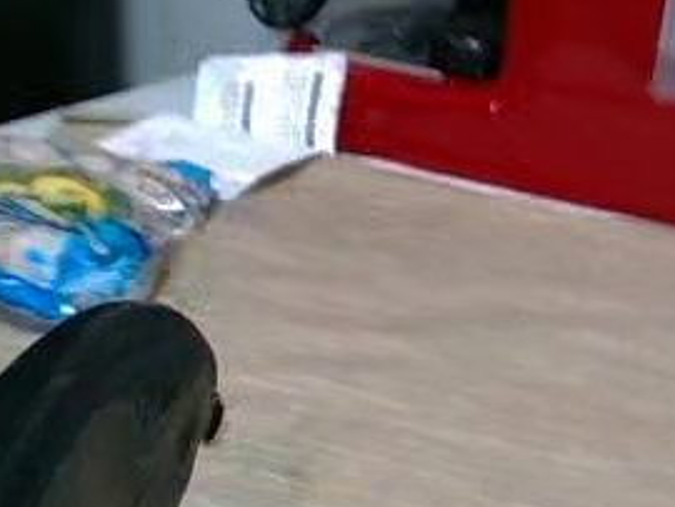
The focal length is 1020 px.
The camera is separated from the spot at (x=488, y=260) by 36.5 centimeters.
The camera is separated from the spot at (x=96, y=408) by 7.7 centimeters.
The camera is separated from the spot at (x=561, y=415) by 26.3 centimeters.
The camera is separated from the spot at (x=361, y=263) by 35.3 centimeters.
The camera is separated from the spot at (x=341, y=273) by 34.2 centimeters.
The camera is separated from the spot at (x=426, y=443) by 24.7 centimeters.
